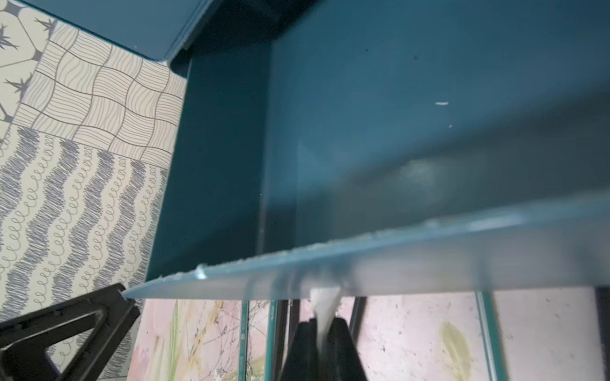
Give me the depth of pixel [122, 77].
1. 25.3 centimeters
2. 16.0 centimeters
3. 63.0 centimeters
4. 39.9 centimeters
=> 3
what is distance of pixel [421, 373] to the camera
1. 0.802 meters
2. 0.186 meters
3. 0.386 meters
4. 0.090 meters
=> 2
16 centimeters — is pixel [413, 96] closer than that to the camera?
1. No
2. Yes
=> 2
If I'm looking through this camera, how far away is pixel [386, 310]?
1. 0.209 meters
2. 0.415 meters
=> 1
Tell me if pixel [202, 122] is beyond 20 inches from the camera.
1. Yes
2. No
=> 2
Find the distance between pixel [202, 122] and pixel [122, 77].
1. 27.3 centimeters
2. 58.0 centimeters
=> 2
